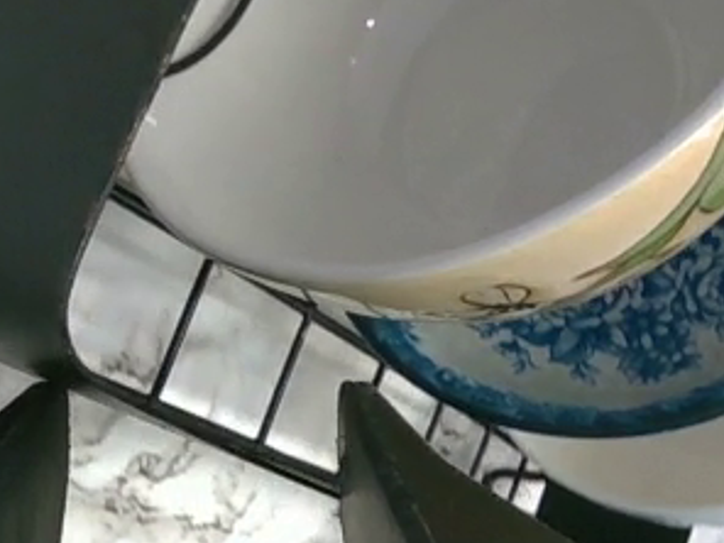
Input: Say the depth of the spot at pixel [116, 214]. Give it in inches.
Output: From the viewpoint of this photo, the spot at pixel [116, 214] is 7.7 in away.
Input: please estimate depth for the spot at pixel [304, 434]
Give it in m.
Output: In this image, the depth of the spot at pixel [304, 434] is roughly 0.264 m.
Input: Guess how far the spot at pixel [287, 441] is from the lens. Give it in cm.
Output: The distance between the lens and the spot at pixel [287, 441] is 25.8 cm.
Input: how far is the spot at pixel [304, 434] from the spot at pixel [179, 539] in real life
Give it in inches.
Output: The straight-line distance between the spot at pixel [179, 539] and the spot at pixel [304, 434] is 1.9 in.
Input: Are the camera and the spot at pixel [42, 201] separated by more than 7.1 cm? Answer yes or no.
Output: yes
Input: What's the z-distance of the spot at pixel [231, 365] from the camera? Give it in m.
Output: The spot at pixel [231, 365] is at a depth of 0.234 m.
